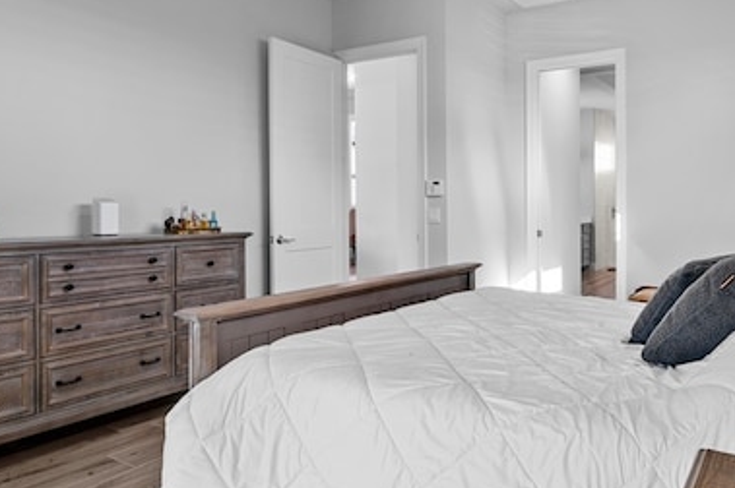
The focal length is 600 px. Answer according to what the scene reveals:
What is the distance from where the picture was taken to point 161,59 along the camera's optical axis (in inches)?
153

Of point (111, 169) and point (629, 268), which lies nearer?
point (111, 169)

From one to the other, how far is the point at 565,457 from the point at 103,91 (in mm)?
3276

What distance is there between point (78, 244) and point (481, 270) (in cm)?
277

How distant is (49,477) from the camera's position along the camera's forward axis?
286cm

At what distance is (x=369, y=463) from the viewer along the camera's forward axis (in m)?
1.62

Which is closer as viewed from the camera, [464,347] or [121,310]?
[464,347]

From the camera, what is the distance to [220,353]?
84.5 inches

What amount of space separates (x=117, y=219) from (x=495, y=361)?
2.44m

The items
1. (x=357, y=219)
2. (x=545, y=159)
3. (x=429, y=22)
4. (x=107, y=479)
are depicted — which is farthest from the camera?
(x=357, y=219)

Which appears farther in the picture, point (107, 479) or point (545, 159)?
point (545, 159)

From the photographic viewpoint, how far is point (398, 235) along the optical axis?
5.82 metres

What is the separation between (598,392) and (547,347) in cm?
49

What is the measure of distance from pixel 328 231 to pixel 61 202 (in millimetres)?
1904

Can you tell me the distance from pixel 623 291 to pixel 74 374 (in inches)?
141

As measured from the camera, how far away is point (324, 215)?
480 cm

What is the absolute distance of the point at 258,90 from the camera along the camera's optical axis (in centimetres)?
448

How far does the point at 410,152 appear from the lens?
5.63 metres

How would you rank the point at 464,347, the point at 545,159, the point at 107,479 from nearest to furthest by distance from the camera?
the point at 464,347 → the point at 107,479 → the point at 545,159

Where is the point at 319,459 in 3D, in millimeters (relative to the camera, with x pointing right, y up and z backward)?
(-123, -591, -1723)

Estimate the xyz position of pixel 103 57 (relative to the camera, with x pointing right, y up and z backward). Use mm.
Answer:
(-1471, 1071, -3621)

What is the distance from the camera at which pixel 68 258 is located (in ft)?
10.2

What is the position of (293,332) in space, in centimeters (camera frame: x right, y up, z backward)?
(-27, -34, -244)
